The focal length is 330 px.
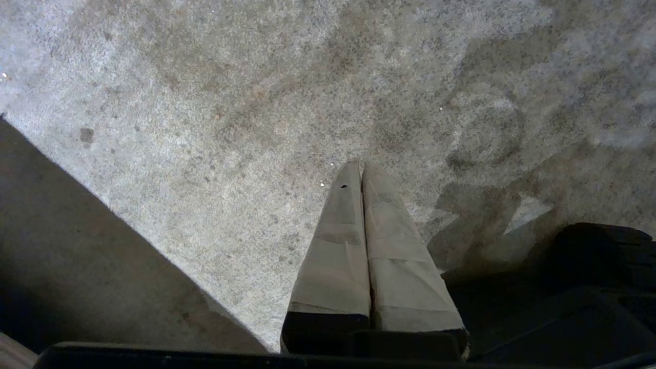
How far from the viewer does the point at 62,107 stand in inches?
16.95

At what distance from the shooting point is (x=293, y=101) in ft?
1.344

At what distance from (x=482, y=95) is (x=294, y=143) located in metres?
0.237

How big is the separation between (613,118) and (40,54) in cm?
70.3

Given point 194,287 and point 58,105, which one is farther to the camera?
point 194,287

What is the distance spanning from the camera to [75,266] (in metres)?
0.536

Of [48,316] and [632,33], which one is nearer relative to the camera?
[632,33]

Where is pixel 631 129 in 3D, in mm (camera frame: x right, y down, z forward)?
(371, -73, 401)

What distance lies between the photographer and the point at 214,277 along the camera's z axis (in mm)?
528

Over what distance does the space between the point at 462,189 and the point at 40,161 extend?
1.925ft

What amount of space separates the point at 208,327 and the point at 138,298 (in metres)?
0.127

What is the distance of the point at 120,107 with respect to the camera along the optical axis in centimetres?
42.6

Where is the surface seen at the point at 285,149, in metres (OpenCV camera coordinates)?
(-0.055, -0.052, 0.435)

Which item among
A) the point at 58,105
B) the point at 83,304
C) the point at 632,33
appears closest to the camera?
the point at 632,33

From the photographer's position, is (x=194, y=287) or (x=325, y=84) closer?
(x=325, y=84)

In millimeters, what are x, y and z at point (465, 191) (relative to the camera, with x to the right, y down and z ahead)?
(186, 4, 447)

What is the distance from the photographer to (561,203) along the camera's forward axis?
0.445 m

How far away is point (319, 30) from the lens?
1.233 ft

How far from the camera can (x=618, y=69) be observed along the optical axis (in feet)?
1.231

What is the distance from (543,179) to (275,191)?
0.358 metres

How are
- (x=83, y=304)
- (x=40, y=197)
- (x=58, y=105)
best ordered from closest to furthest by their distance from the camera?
(x=58, y=105)
(x=40, y=197)
(x=83, y=304)

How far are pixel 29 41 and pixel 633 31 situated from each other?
0.696 metres

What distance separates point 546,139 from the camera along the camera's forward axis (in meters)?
0.412
